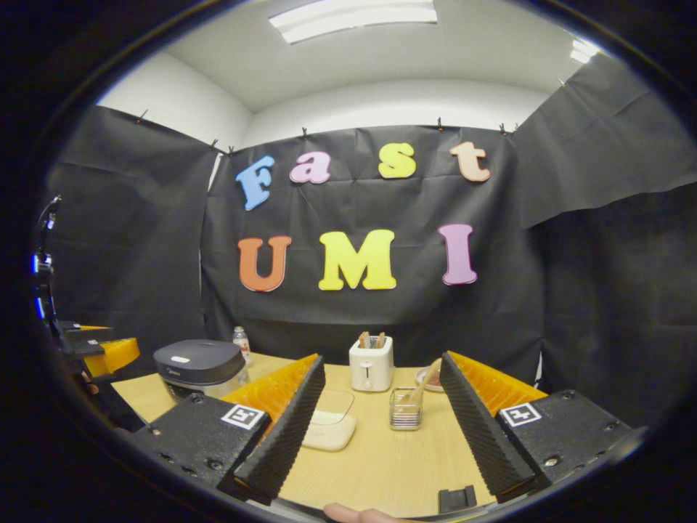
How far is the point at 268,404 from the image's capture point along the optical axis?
0.09 m

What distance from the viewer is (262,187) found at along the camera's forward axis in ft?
3.90

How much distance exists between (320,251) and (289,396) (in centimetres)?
101.7

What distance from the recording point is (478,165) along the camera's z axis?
1018mm

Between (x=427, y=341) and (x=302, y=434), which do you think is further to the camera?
(x=427, y=341)

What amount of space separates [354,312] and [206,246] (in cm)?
89.8

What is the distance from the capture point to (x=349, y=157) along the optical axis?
3.862ft

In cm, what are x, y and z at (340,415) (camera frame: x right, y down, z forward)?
(-3.7, 44.2, 47.1)

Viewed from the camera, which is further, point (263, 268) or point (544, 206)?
point (263, 268)

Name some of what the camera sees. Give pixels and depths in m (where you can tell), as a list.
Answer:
- cooker (200, 366): 0.359 m
- wire chopstick holder (405, 408)
- clear rice container (328, 422)
- wooden spoon (428, 373)

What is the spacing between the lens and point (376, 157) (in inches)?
45.54

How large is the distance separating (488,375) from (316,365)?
10.7cm

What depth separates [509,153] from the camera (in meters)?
0.97

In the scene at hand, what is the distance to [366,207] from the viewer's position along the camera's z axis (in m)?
1.11

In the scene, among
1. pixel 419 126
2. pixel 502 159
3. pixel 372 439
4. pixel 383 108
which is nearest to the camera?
pixel 372 439

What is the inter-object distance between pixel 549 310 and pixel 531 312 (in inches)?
3.60

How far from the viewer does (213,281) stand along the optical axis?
1.09m

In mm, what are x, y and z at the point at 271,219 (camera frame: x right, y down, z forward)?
(-405, -243, 1145)
